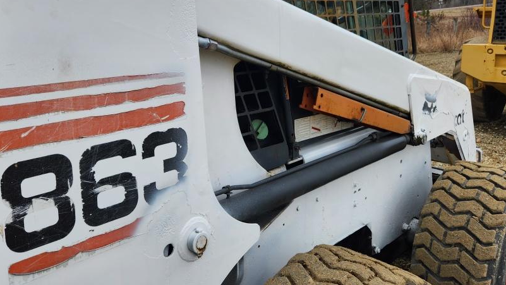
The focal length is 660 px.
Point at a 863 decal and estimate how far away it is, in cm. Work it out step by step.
Position in the image: (86, 187)
Opposite edges: (4, 226), (187, 147)
Size in the image = sqrt((187 - 4)**2 + (226 - 147)**2) = 199 px
Physical size ~ 35.8 cm
Depth = focal length * physical size / size in the image = 660 * 35.8 / 199 = 118.7 cm
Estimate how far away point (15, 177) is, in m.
1.134
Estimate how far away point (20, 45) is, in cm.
113.5
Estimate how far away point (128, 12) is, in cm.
126.6
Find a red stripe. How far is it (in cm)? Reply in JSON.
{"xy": [83, 102], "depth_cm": 120.4}
